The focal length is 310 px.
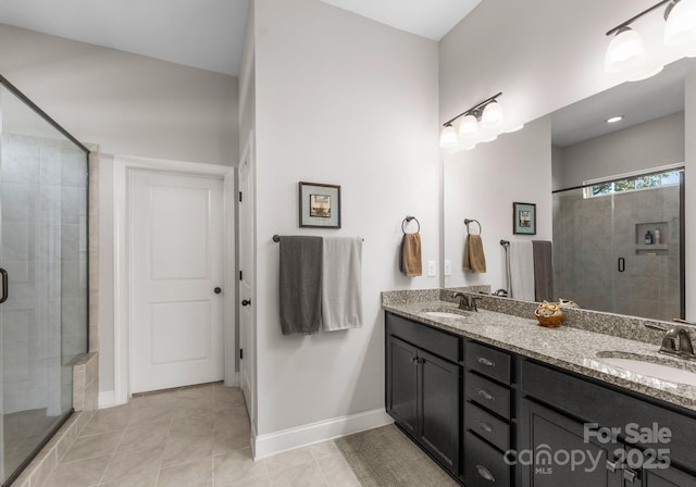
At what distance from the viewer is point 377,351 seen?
7.73 ft

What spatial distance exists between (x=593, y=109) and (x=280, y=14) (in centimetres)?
197

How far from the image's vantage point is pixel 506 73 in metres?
2.07

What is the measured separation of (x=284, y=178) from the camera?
2.06 m

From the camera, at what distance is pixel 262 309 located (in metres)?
2.01

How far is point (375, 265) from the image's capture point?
2340 millimetres

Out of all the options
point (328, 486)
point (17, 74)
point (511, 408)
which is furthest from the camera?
point (17, 74)

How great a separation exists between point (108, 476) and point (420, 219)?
2629 mm

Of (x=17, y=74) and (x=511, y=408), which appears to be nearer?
(x=511, y=408)

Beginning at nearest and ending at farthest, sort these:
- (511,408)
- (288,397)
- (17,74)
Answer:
(511,408) → (288,397) → (17,74)

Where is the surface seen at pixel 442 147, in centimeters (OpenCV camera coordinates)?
(77, -79, 253)

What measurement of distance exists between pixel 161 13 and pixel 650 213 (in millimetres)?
3395

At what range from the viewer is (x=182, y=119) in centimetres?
295

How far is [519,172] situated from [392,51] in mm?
1356

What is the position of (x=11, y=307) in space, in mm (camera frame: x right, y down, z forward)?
(-1900, 359, 1744)

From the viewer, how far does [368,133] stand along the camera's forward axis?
2.33 metres

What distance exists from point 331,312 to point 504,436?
1.17 meters

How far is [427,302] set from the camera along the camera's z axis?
2.47 meters

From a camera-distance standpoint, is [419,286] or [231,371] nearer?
[419,286]

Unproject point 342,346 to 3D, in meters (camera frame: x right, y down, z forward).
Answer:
(-0.04, 0.74, 2.23)

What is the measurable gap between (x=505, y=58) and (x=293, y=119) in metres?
1.48

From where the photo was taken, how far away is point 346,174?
7.38 feet

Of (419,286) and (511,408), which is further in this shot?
(419,286)
